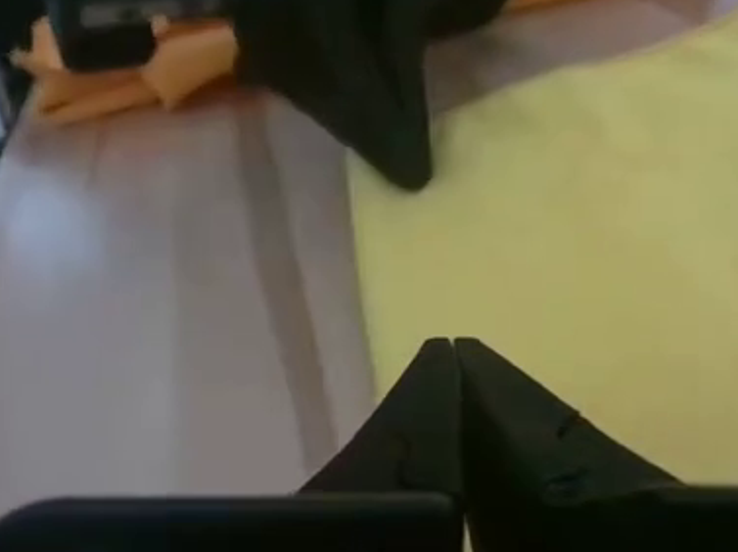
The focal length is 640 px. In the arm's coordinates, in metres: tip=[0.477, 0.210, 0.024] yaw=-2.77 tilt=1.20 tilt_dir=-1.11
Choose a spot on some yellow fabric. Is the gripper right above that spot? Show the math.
Yellow fabric: pixel (705, 226)
Spot straight below the gripper: (477, 474)
Gap right in the picture ≈ 0.068 m
Gap up in the picture ≈ 0.062 m
Picture right, in the arm's axes = (cos(yaw), sin(yaw)) = (cos(-2.77), sin(-2.77)) = (-0.932, -0.363)
Picture up, in the arm's axes = (-sin(yaw), cos(yaw)) = (0.363, -0.932)
Move = gap right × picture right + gap up × picture up = 0.068 × (-0.932, -0.363) + 0.062 × (0.363, -0.932) = (-0.041, -0.082) m
Goal = tip + move = (0.477, 0.210) + (-0.041, -0.082) = (0.436, 0.128) m
Distance to move = √((-0.041)² + (-0.082)²) = 0.092 m
Lined up (within 0.02 m)? 0.092 ≥ 0.02, so no
